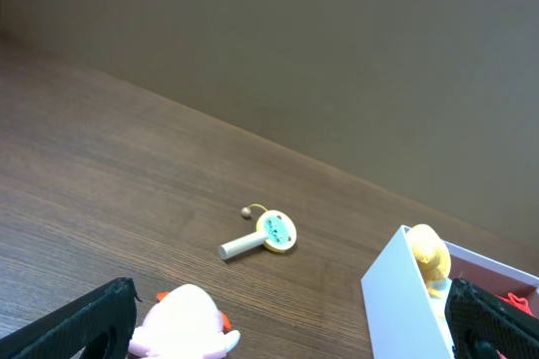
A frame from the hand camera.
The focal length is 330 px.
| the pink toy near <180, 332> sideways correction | left: 2.9 inches |
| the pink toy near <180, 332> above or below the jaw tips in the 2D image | below |
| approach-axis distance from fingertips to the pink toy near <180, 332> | 2.8 inches |
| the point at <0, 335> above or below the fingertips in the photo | below |
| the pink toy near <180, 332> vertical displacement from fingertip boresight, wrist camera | down: 4.2 inches |
